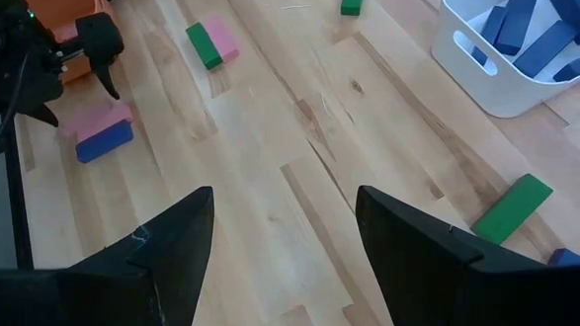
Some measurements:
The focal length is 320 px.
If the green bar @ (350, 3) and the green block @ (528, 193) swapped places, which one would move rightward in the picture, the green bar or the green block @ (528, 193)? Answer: the green bar
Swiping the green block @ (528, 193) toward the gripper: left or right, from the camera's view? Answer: left
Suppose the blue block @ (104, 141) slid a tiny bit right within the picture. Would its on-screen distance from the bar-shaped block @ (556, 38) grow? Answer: no
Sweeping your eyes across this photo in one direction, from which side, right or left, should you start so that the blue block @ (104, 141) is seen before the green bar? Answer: left
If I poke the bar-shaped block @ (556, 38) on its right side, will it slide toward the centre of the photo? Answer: yes
